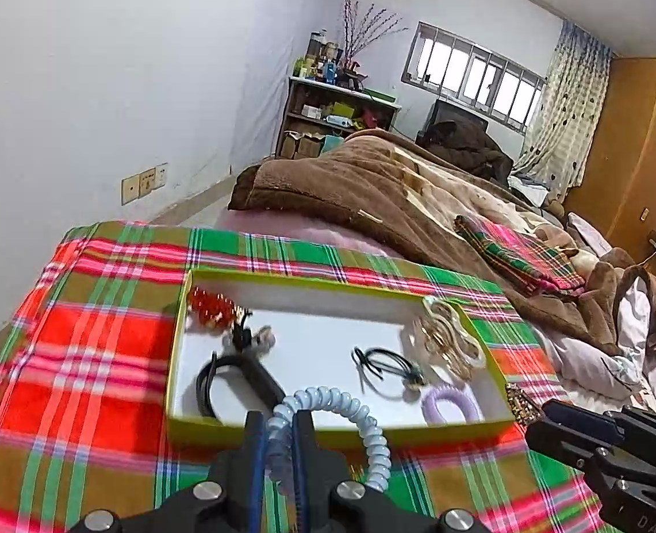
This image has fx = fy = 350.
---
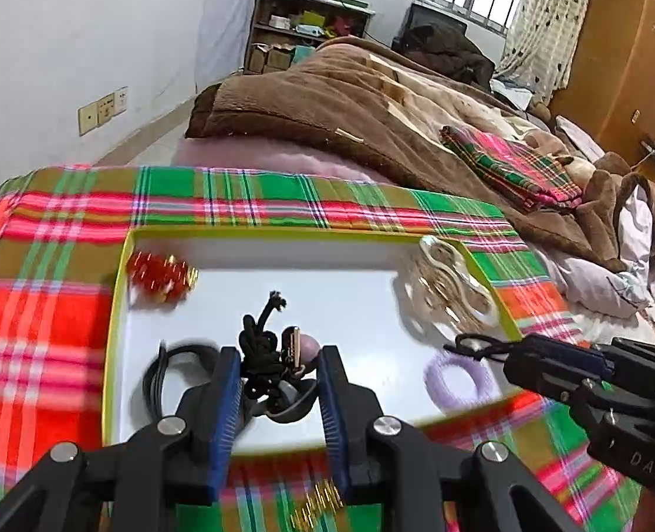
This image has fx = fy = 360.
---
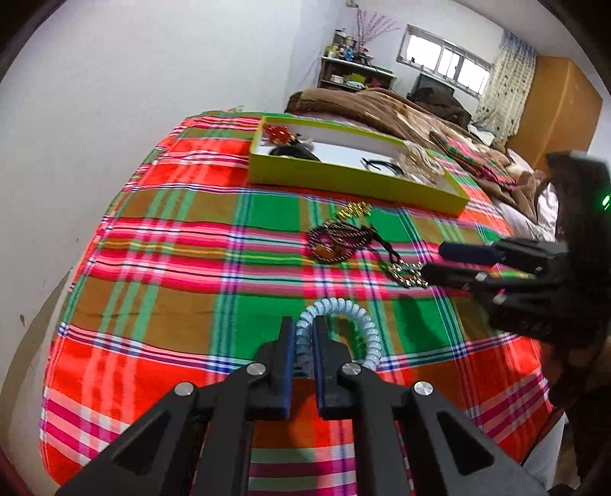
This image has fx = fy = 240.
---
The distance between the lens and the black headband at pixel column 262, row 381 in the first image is 22.4 cm.
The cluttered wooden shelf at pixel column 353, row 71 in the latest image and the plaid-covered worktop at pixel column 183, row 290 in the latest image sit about 258.2 cm from each other.
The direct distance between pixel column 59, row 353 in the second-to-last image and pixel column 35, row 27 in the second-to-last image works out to 86.0 cm.
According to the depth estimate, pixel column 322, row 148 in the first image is 229.4 cm from the camera.
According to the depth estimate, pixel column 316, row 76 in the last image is 173.9 cm from the camera.
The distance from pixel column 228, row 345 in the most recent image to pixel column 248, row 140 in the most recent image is 28.6 cm.
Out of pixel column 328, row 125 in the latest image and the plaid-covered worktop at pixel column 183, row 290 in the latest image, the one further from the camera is pixel column 328, row 125 in the latest image.
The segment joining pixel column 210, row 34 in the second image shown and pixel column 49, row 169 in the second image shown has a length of 156.5 cm.
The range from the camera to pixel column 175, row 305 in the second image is 22.0 cm.
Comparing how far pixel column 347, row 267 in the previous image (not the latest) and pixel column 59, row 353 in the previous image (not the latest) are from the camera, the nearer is pixel column 59, row 353 in the previous image (not the latest).
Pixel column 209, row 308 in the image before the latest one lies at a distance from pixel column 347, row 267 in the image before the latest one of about 11.7 cm.
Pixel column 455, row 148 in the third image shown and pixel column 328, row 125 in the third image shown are 63.8 cm apart.
